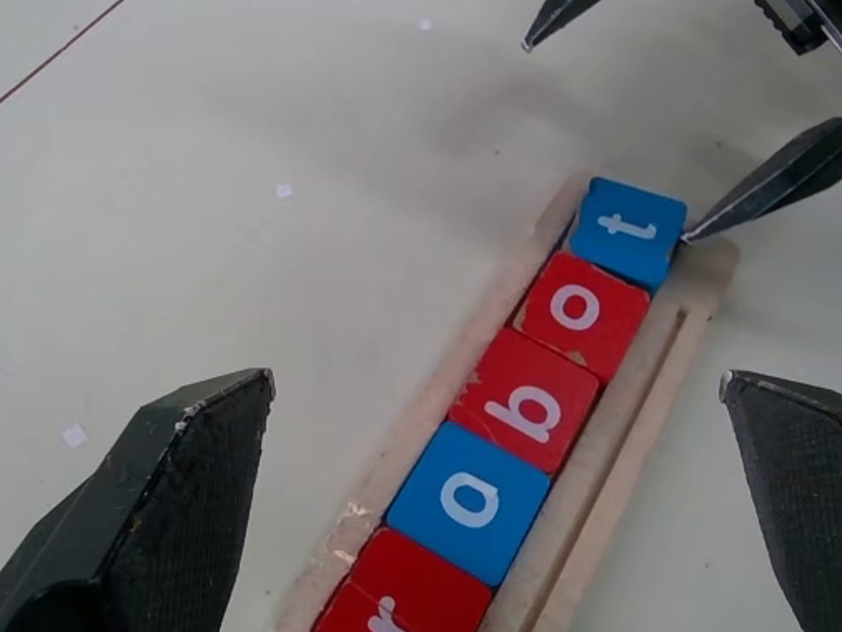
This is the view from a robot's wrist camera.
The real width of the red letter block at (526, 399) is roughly 1.2 inches.
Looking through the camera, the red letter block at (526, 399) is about 6.6 inches away.
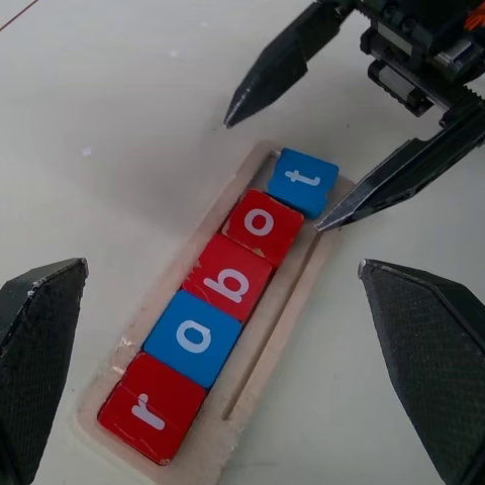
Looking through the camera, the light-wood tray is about 5.8 inches away.
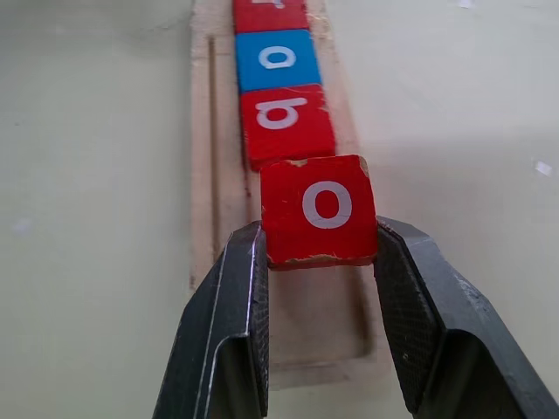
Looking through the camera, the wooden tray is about 3.9 inches away.
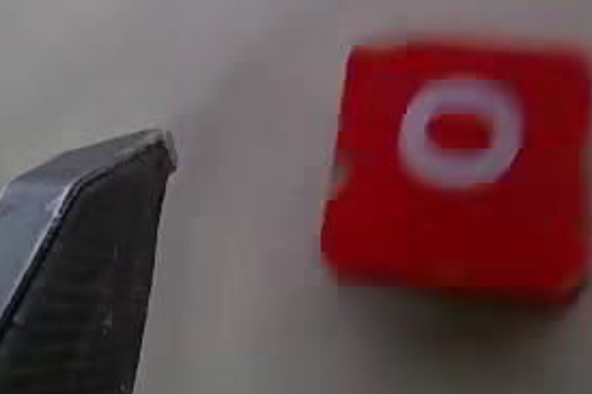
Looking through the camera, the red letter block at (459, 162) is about 3.9 inches away.
